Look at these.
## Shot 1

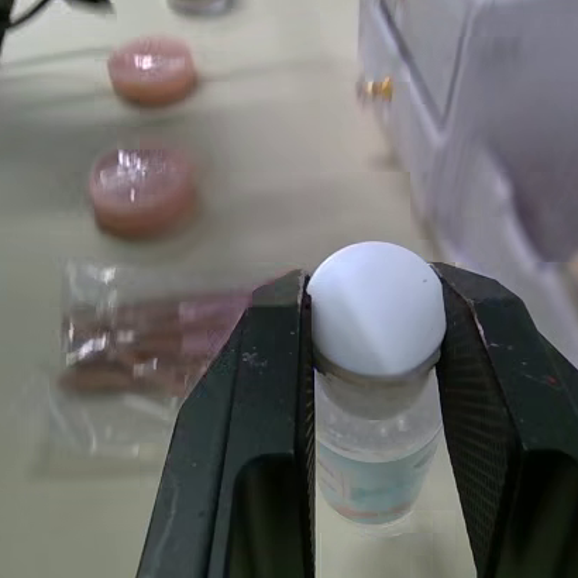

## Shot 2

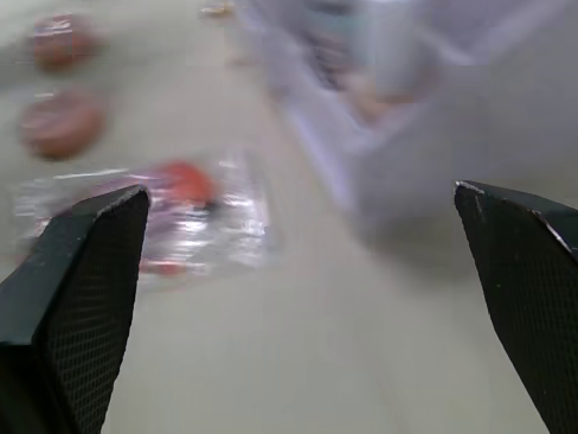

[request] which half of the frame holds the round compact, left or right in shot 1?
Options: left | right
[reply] left
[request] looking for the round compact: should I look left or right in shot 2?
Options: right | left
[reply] left
